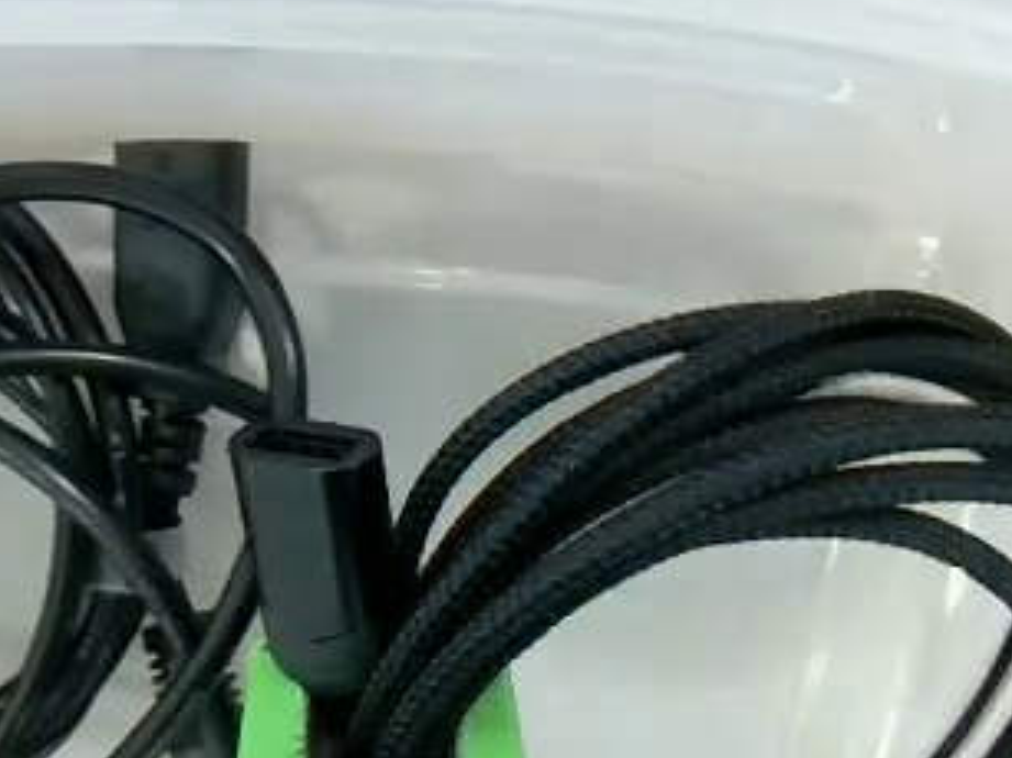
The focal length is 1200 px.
Okay, and how long is the black connector at 311,479? Use cm. A rough figure will do. Say it as you would aloud.
Three centimetres
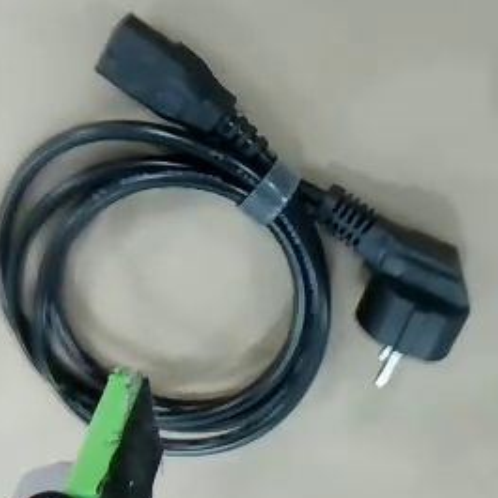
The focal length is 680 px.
Okay, and how long is the plug at 149,66? Use cm. A rough figure will do. Say it as you would aloud.
Five centimetres
